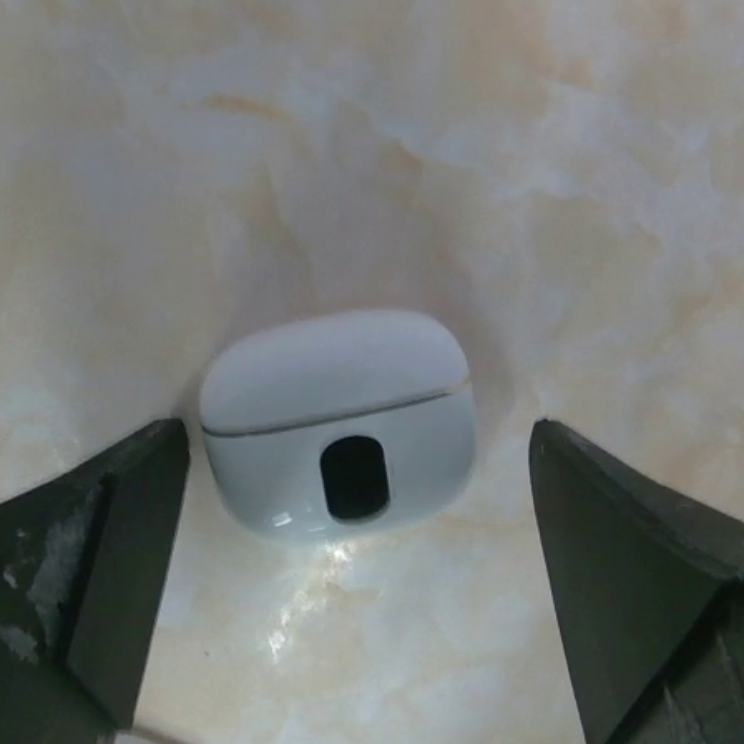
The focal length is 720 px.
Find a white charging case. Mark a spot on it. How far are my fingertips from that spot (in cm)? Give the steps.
Where the fingertips would meet: pixel (350, 439), depth ~ 14.9 cm
White charging case: pixel (336, 394), depth ~ 13.1 cm
Ahead = object depth - fingertip depth = 13.1 - 14.9 = -1.8 cm
Right of the fingertips ~ -0.3 cm
Down from the fingertips ~ -1.0 cm
Distance = sqrt(ahead**2 + right**2 + down**2) = sqrt((-1.8)**2 + (-0.3)**2 + (-1.0)**2) = 2.1 cm
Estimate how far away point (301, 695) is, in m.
0.175
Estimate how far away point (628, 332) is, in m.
0.162
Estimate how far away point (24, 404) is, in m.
0.146
